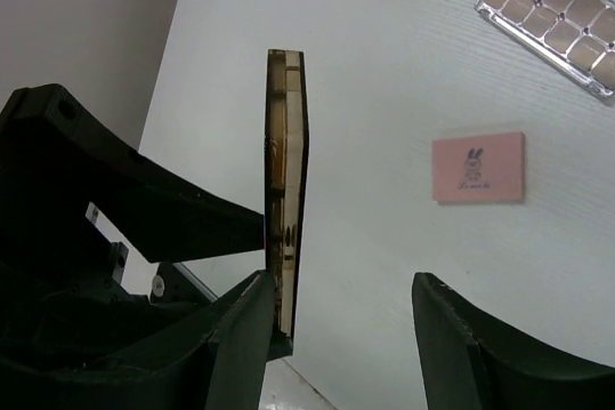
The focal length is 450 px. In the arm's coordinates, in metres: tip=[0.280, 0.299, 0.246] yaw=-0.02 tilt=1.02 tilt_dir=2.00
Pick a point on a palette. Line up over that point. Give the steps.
Palette: at (590, 37)
Going straight down, the gripper lands at: (526, 248)
Gap right in the picture ≈ 0.047 m
Gap up in the picture ≈ 0.150 m
Picture right, in the arm's axes = (cos(yaw), sin(yaw)) = (cos(-0.02), sin(-0.02)) = (1.000, -0.020)
Picture up, in the arm's axes = (-sin(yaw), cos(yaw)) = (0.020, 1.000)
Move = gap right * picture right + gap up * picture up = 0.047 * (1.000, -0.020) + 0.150 * (0.020, 1.000) = (0.050, 0.149) m
Goal = tip + move = (0.280, 0.299) + (0.050, 0.149) = (0.330, 0.448) m
Length of the move = sqrt(0.050^2 + 0.149^2) = 0.157 m
Lined up before the move (within 0.02 m)? 0.157 >= 0.02, so no
